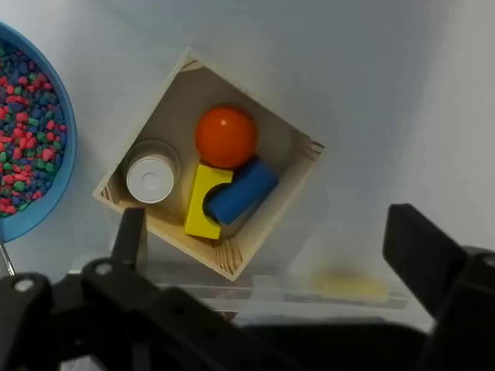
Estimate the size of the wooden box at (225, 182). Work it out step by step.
True size ≈ 14.1 cm
Edge pixels: (141, 122), (279, 221)
Size in the image = √((279 − 141)² + (221 − 122)²) = 170 px
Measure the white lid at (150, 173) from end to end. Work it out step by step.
True size ≈ 3.9 cm
Edge pixels: (150, 156), (150, 203)
Size in the image = 203 − 156 = 47 px
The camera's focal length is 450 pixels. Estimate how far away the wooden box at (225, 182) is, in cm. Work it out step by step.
Distance = focal length × true size / size in the image = 450 × 14.1 / 170 = 37.3 cm
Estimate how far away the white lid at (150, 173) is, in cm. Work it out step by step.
Distance = focal length × true size / size in the image = 450 × 3.9 / 47 = 37.3 cm
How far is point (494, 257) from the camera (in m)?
0.12
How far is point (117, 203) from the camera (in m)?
0.36
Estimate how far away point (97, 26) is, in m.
0.36
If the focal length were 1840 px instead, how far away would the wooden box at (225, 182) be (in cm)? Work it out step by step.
Distance = focal length × true size / size in the image = 1840 × 14.1 / 170 = 152.6 cm
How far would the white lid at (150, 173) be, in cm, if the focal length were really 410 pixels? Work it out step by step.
Distance = focal length × true size / size in the image = 410 × 3.9 / 47 = 34.0 cm
